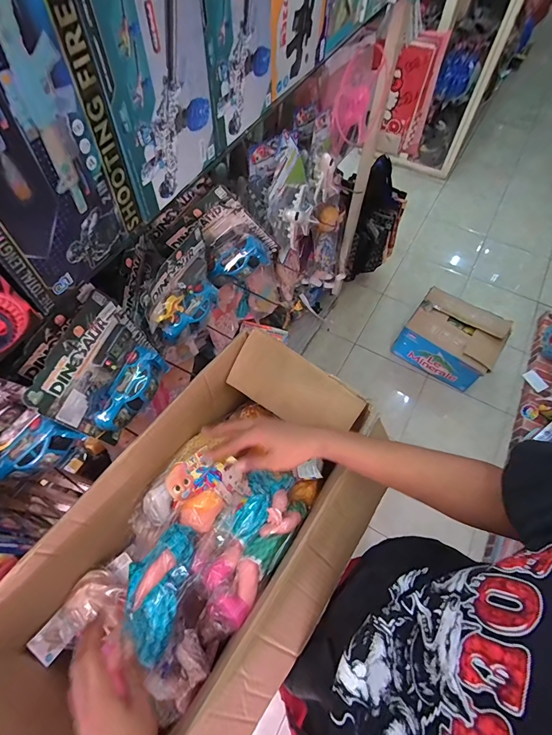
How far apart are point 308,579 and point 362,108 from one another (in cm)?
121.6

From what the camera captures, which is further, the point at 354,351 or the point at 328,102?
the point at 354,351

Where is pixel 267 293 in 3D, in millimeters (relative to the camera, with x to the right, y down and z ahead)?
(-30, -270, 1295)

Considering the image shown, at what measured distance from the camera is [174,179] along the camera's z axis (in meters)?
0.493

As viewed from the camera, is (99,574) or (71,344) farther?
(99,574)

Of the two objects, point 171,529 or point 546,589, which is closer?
point 546,589

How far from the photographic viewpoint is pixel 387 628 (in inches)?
14.41

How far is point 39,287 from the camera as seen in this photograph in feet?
1.240

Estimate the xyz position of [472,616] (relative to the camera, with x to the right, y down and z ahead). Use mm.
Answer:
(158, 201, 284)

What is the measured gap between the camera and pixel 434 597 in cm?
34.2

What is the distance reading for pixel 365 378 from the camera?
178.9 cm

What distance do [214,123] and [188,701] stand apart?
838 mm

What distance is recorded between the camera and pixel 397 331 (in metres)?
1.946

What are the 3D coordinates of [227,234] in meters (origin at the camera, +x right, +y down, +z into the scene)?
(-0.102, -0.282, 0.748)

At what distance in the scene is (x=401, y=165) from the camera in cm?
232.1

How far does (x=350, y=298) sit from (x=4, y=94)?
173.5 cm

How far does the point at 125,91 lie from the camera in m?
0.369

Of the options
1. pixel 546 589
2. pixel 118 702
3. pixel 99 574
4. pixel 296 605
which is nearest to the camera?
pixel 546 589

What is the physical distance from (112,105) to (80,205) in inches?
4.10

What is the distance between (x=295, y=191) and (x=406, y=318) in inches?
51.43

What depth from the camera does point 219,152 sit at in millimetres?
561

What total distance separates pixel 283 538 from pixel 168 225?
63.6cm

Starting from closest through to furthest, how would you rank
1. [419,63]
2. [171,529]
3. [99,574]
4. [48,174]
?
[48,174], [171,529], [99,574], [419,63]
